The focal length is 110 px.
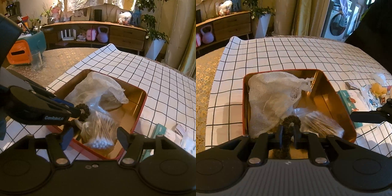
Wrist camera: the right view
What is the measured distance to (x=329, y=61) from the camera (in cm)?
41.7

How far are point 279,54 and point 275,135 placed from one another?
351 mm

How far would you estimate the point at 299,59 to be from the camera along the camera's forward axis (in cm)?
38.9

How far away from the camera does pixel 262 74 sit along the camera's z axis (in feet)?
0.705

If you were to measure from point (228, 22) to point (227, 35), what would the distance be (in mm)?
171

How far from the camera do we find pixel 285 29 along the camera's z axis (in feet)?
4.856

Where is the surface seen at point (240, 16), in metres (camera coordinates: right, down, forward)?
(-0.646, -1.034, 1.015)

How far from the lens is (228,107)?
22.0cm

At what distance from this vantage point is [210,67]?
30.3 centimetres

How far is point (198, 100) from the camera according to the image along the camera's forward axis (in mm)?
219

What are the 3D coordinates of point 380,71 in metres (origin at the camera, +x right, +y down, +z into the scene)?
(0.497, -0.152, 0.493)

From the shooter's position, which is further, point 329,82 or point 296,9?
point 296,9

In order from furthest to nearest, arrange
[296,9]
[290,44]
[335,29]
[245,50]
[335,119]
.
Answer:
[335,29]
[296,9]
[290,44]
[245,50]
[335,119]

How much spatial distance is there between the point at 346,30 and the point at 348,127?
2327 mm

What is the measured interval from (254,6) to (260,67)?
1.494 meters

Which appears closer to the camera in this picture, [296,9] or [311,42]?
[311,42]

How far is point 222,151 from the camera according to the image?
0.187 ft

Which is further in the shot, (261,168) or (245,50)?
(245,50)

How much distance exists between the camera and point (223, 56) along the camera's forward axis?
327 mm

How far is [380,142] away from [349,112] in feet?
0.450

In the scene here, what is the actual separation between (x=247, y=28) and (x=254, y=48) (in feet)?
3.896

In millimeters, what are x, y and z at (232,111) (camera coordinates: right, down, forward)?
(-132, 29, 216)

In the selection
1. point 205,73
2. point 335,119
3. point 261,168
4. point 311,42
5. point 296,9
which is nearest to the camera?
point 261,168
